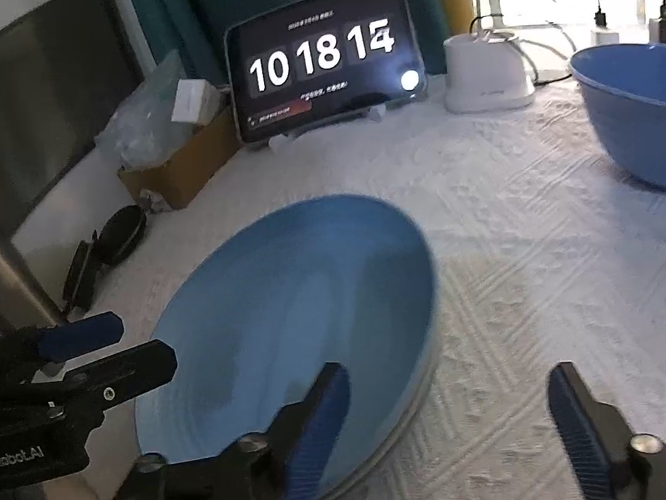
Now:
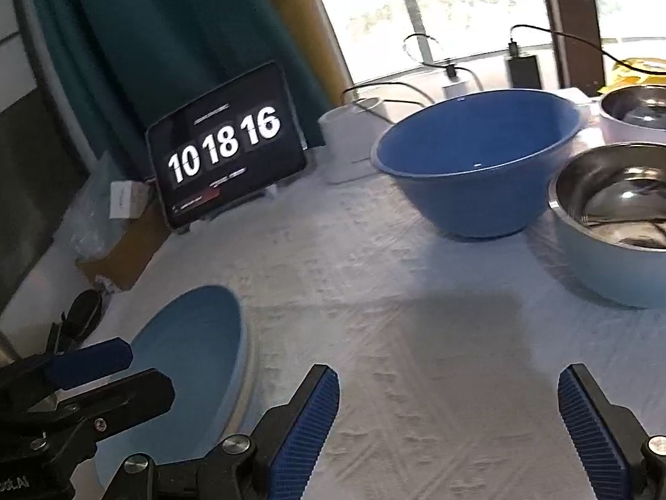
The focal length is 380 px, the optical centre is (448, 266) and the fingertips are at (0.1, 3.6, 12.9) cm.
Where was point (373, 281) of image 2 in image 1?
[555, 217]
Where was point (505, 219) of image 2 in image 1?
out of view
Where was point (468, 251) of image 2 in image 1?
[652, 200]
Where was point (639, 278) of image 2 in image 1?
out of view
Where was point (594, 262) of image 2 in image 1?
out of view
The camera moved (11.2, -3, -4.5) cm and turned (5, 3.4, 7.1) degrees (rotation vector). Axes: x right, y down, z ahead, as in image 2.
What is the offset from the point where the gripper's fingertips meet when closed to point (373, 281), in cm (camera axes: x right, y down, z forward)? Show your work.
Same point in image 1: (555, 217)
Lens distortion: small
Without the rotation = (555, 217) rotated by (-5, -3.4, -7.1) degrees = (526, 240)
Parallax in x = 526 - 373 = 153 px
Pixels from centre = 526 - 448 = 78 px
Depth = (focal length · move right - pixels from centre · move ahead) / parallax = (380 · 11.2 - 78 · (-4.5)) / 153 = (4256 - (-351)) / 153 = 4607 / 153 = 30.1 cm
Right of the camera = (x - centre x) · depth / focal length = (373 - 448) · 30.1 / 380 = -5.9 cm
Down from the camera = (y - centre y) · depth / focal length = (281 - 266) · 30.1 / 380 = 1.2 cm
From the fingertips = (right, down, depth) - fingertips = (-5.9, 1.2, 30.1) - (0.1, 3.6, 12.9) = (-6.0, -2.4, 17.2) cm
Between the fingers? no
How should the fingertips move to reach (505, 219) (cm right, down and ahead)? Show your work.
Same point in image 1: out of view, so can't triangulate
Estimated depth ≈ 26.0 cm
Right of the camera = (x - centre x) · depth / focal length = (505 - 448) · 26.0 / 380 = 3.9 cm
Down from the camera = (y - centre y) · depth / focal length = (219 - 266) · 26.0 / 380 = -3.2 cm
From the fingertips = (right, down, depth) - fingertips = (3.9, -3.2, 26.0) - (0.1, 3.6, 12.9) = (3.8, -6.8, 13.1) cm
Between the fingers? no
